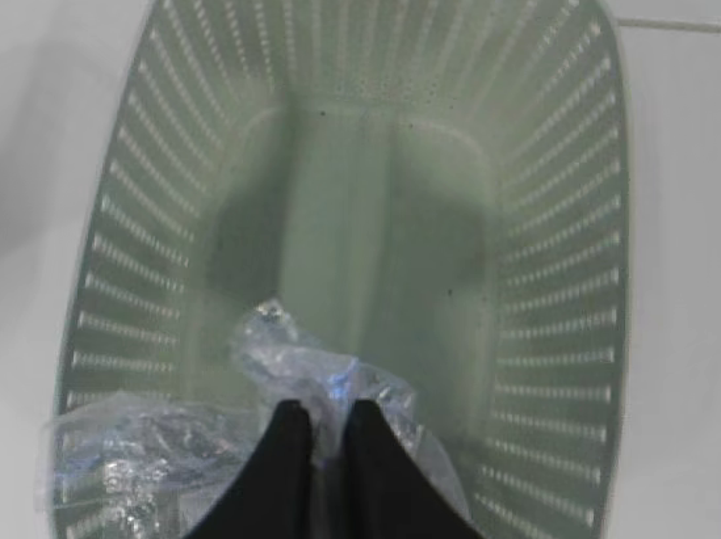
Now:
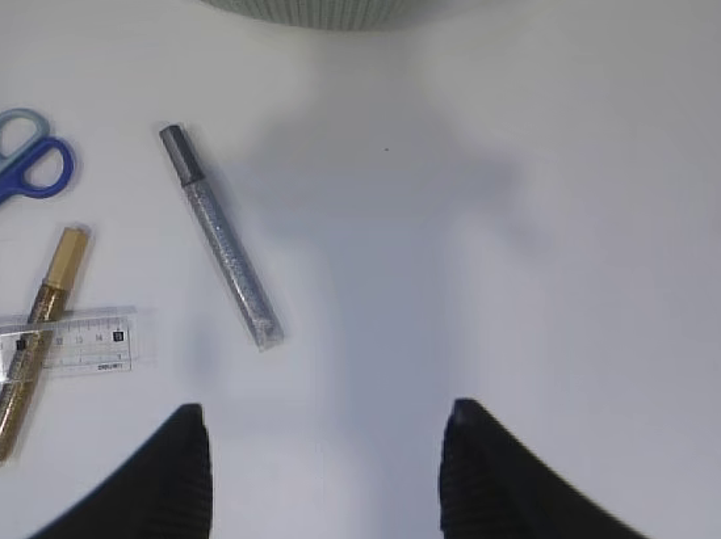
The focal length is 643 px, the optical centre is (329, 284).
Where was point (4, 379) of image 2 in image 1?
out of view
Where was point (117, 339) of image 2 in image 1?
out of view
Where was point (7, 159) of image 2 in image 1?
out of view
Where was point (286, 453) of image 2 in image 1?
out of view
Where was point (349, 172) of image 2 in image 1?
out of view
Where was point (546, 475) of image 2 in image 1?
on the gripper
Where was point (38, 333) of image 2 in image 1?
out of view
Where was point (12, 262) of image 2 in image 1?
out of view
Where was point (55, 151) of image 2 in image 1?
out of view
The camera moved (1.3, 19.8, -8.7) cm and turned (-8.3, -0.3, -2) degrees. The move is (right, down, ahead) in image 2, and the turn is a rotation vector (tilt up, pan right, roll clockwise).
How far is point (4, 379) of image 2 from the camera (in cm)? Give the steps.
In image 1: out of view, so can't triangulate
Estimated depth ~ 34.1 cm
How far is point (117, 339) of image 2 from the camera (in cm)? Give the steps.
In image 1: out of view, so can't triangulate
Estimated depth ~ 33.8 cm
